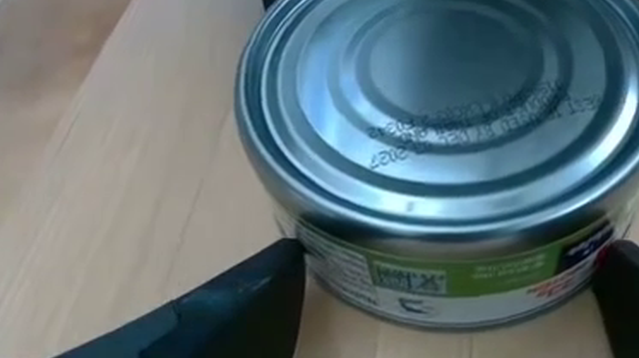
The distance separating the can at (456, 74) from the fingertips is 3.8 centimeters.
